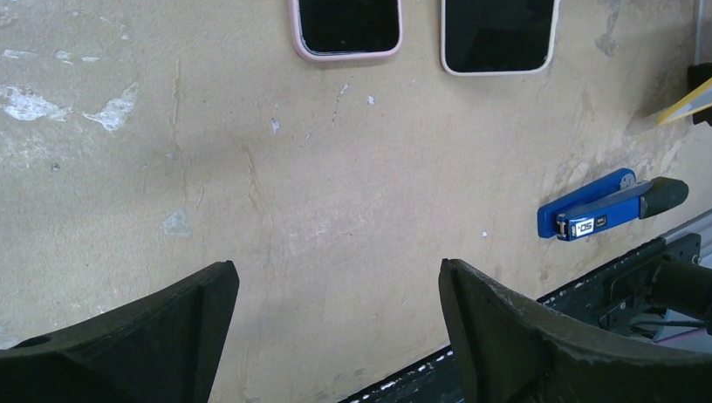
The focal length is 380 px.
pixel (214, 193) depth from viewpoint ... 231 millimeters.
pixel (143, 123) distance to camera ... 208 millimeters.
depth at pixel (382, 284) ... 302 millimeters.
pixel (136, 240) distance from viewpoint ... 217 millimeters.
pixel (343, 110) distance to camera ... 258 millimeters.
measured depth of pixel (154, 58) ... 204 millimeters.
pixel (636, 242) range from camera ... 463 millimeters.
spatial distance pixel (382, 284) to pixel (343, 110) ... 140 millimeters.
